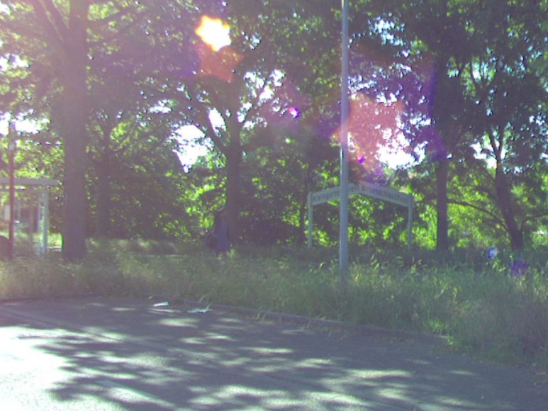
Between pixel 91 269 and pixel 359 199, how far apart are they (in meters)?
15.7

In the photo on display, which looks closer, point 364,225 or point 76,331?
point 76,331

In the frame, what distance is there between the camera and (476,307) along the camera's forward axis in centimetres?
810

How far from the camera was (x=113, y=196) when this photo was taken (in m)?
35.5

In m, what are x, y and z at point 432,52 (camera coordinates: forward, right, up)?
(14.67, 3.35, 3.18)

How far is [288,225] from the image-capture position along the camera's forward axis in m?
28.4

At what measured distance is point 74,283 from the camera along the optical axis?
14102 mm

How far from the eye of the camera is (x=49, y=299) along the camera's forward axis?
13777mm

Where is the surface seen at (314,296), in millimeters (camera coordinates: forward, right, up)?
(10610, 625, -1312)

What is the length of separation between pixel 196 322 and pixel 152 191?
26.0 metres

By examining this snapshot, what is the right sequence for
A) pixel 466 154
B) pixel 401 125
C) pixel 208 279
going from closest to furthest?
pixel 208 279, pixel 401 125, pixel 466 154

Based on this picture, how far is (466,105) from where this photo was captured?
14.3 meters

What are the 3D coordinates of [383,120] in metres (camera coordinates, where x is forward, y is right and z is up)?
(17.18, 2.67, 2.03)

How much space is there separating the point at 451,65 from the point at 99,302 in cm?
961

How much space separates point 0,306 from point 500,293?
361 inches

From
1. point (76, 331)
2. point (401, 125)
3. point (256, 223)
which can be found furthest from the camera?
point (256, 223)

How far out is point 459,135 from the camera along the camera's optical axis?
14.1 metres

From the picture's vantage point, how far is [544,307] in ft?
23.8

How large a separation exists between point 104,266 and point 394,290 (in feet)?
28.2

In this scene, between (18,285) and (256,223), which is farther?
(256,223)

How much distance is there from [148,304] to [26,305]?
2182 mm

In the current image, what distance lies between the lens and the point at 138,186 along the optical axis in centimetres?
3530

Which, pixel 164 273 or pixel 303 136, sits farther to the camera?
pixel 303 136
